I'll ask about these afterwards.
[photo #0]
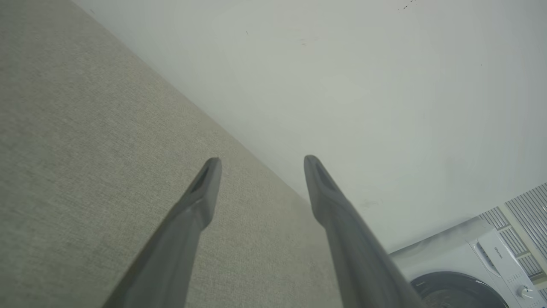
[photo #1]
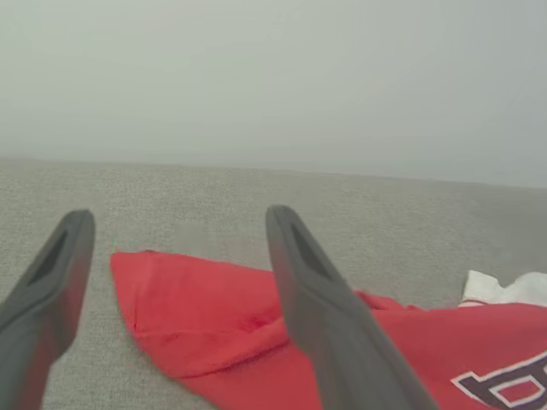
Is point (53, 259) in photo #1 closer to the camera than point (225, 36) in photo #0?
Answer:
Yes
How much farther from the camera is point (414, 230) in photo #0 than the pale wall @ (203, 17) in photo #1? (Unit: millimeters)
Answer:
560 mm
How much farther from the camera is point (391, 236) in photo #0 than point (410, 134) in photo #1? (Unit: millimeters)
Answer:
418 mm
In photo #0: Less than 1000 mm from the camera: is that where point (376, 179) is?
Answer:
Yes
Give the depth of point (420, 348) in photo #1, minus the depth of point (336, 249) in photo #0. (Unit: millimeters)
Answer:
194 mm
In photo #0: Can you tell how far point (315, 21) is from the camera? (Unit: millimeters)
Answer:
~507 mm
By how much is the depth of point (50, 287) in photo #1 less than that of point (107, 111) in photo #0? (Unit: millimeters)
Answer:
161 mm
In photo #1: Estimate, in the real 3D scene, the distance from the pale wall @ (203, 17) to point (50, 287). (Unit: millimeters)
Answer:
~502 mm
